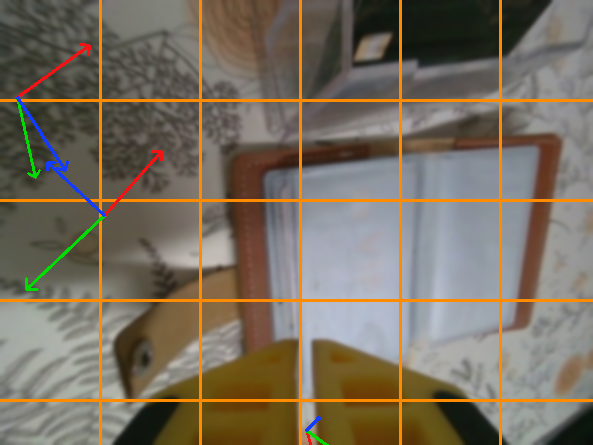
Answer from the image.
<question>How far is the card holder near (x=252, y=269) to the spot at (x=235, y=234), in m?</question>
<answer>~0.015m</answer>
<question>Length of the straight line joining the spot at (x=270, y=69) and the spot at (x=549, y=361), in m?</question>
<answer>Looks like 0.301m.</answer>
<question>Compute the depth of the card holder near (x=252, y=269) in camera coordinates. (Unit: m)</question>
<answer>Estimated at 0.133m.</answer>
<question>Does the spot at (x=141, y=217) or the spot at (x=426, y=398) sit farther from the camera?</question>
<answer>That would be the spot at (x=141, y=217).</answer>
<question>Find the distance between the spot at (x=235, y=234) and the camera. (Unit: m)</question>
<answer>0.128m or so.</answer>
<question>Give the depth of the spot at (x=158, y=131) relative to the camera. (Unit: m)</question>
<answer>It's about 0.112m away.</answer>
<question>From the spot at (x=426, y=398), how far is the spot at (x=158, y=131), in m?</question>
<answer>~0.101m</answer>
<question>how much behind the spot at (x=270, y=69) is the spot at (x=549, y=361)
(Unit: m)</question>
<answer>The spot at (x=549, y=361) is farther by 0.154m.</answer>
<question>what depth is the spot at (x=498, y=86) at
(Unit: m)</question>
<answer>Maybe 0.151m.</answer>
